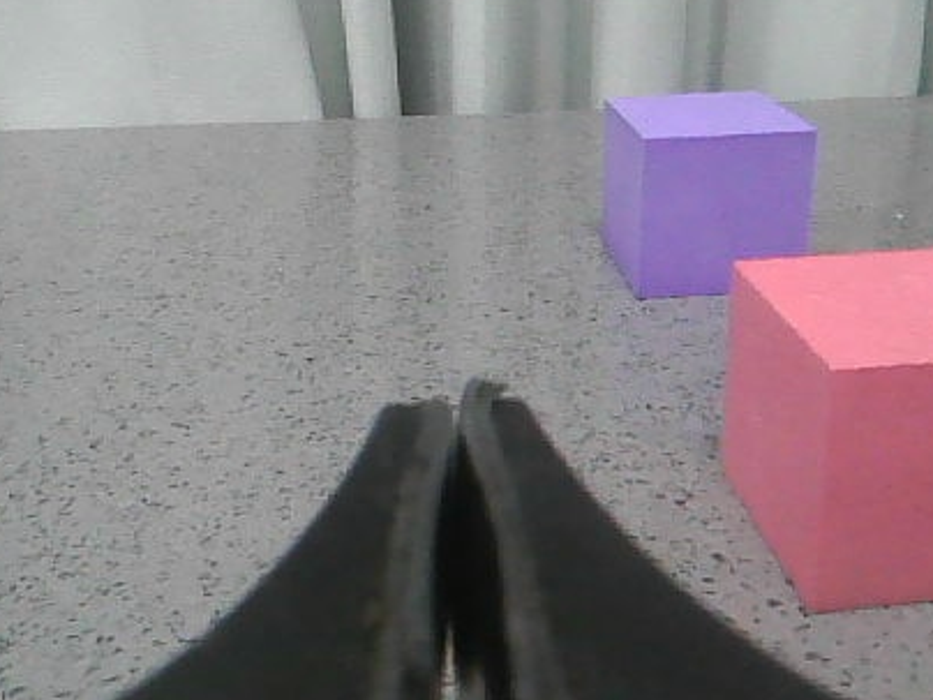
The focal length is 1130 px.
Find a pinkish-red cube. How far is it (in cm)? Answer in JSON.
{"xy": [913, 403], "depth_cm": 23.1}
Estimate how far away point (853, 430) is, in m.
0.233
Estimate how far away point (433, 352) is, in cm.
36.9
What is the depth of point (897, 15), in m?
0.658
